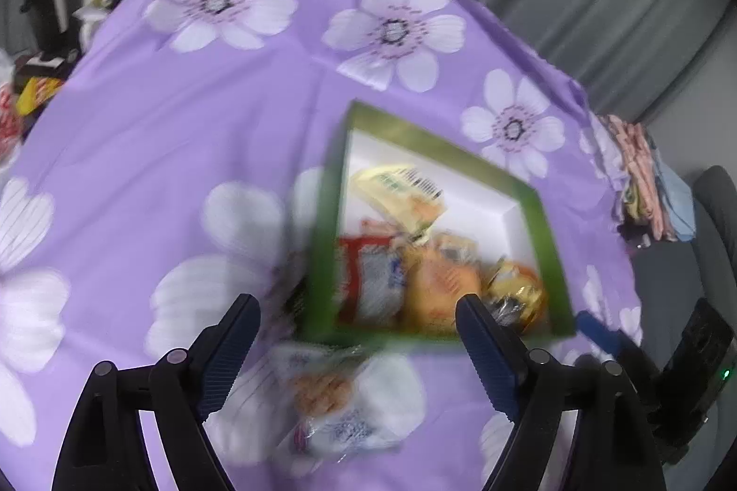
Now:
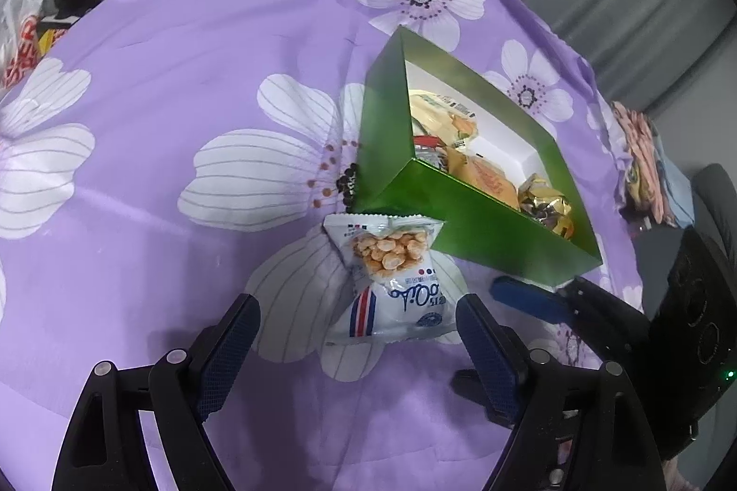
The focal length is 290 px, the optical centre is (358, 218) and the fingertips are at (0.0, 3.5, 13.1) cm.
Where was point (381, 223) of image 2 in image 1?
[322, 355]
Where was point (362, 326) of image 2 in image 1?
[299, 450]
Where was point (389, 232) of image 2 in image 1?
[326, 370]
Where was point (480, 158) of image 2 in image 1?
[441, 249]
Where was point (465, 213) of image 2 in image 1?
[407, 344]
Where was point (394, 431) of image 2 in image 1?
out of view
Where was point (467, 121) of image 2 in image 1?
[431, 204]
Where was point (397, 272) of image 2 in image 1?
[323, 416]
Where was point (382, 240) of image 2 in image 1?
[313, 386]
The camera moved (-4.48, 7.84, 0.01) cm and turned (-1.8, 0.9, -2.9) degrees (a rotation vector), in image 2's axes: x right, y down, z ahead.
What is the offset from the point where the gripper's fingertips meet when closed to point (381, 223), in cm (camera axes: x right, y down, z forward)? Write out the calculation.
Same point in image 1: (322, 355)
Lens distortion: too large to triangulate
Estimated depth ≈ 16.4 cm
Right of the camera = (x - centre x) * depth / focal length = (381 - 358) * 16.4 / 290 = 1.3 cm
Down from the camera = (y - centre y) * depth / focal length = (223 - 218) * 16.4 / 290 = 0.3 cm
Offset = (right, down, depth) - fingertips = (1.3, 0.3, 16.4) - (0.0, 3.5, 13.1) = (1.3, -3.2, 3.3) cm
Would closing now pinch that exact spot? no
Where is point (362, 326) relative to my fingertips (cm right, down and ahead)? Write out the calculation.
Same point in image 1: (299, 450)
Lens distortion: too large to triangulate
Estimated depth ≈ 13.2 cm
Right of the camera ≈ 0.2 cm
Down from the camera ≈ 5.2 cm
Offset = (right, down, depth) - fingertips = (0.2, 5.2, 13.2) - (0.0, 3.5, 13.1) = (0.2, 1.7, 0.1) cm
Would closing now pinch that exact spot? maybe
